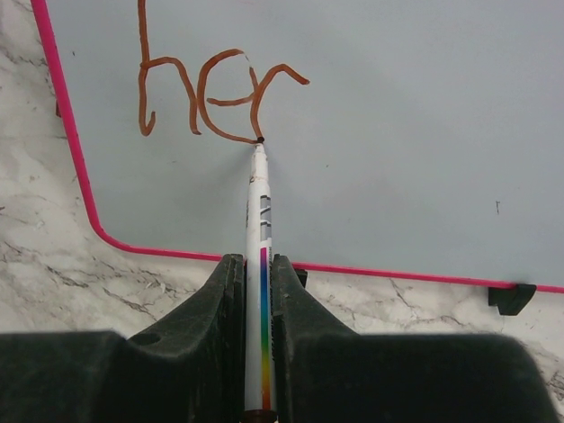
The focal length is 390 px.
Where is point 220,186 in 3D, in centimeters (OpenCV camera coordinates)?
(-3.4, -1.4, 21.5)

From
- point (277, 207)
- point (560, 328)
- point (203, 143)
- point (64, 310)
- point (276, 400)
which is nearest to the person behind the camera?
point (276, 400)

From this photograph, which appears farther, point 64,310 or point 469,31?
point 64,310

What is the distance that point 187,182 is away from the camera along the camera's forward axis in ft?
0.69

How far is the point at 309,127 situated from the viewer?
18.9 centimetres

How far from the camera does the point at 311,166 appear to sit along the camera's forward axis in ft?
0.67

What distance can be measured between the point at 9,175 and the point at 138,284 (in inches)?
4.64

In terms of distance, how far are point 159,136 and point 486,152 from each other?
165mm

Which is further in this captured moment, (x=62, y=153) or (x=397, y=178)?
(x=62, y=153)

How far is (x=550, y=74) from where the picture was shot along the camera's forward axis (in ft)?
0.56

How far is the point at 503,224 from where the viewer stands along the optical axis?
234mm

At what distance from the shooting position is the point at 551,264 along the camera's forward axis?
0.850ft

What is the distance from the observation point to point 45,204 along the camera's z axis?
26.5 cm

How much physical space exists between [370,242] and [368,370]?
8.63 inches

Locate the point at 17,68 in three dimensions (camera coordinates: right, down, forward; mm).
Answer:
(-194, -104, 279)

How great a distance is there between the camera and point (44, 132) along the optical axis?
27.4 centimetres

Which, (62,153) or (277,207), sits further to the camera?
(62,153)

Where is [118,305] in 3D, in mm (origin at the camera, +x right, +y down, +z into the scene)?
(-111, 64, 260)

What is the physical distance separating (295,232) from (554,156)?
5.62 inches

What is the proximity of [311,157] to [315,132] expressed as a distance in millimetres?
14

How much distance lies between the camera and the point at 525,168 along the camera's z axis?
0.21 meters

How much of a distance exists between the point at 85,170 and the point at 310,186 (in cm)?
12.2

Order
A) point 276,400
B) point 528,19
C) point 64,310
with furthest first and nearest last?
point 64,310
point 528,19
point 276,400
